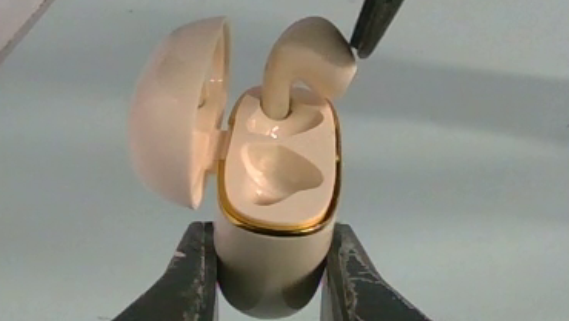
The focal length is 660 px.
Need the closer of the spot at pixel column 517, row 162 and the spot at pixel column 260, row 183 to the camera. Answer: the spot at pixel column 260, row 183
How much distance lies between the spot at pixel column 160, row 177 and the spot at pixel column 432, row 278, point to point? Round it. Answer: 34cm
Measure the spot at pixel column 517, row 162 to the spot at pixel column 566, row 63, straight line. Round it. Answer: 12cm
